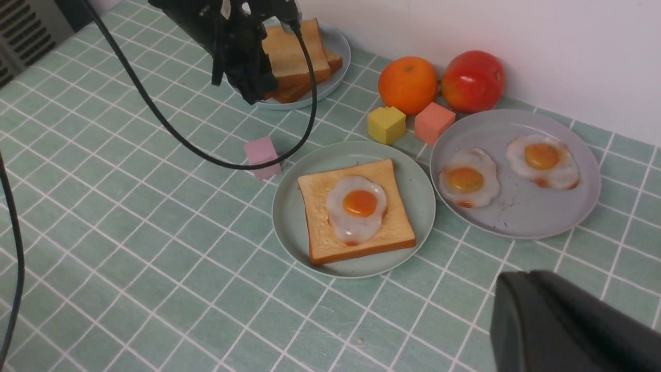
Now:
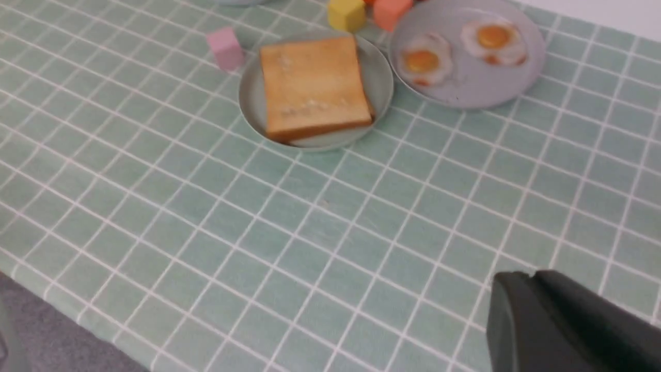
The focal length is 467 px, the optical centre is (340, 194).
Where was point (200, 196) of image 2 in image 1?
[225, 323]
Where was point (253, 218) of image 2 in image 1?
[280, 354]
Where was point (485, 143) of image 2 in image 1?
hidden
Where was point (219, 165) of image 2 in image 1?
[247, 286]
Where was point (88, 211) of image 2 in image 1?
[107, 332]
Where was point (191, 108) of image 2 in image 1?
[224, 219]
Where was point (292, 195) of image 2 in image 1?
[323, 328]
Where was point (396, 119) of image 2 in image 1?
[439, 243]
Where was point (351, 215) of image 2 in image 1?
[389, 359]
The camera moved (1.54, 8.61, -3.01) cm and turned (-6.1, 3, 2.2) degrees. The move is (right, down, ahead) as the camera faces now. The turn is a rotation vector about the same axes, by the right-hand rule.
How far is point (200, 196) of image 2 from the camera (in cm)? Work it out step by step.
Same point in image 1: (225, 323)
Lens distortion: small
Corrected for the turn = (225, 323) rotated by (6.1, -3, -2.2) degrees = (206, 277)
Shift in y = 277 - 196 = 81 px
Pixels from centre = 277 - 194 = 83 px
Depth = (focal length * move down - pixels from centre * move ahead) / shift = (467 * 8.61 - 83 * (-3.01)) / 81 = (4020.87 - (-249.83)) / 81 = 4270.7 / 81 = 52.7 cm
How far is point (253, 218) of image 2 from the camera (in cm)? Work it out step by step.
Same point in image 1: (280, 354)
Lens distortion: small
Corrected for the turn = (280, 354) rotated by (6.1, -3, -2.2) degrees = (262, 304)
Shift in y = 304 - 218 = 86 px
Pixels from centre = 304 - 194 = 110 px
Depth = (focal length * move down - pixels from centre * move ahead) / shift = (467 * 8.61 - 110 * (-3.01)) / 86 = (4020.87 - (-331.1)) / 86 = 4351.97 / 86 = 50.6 cm
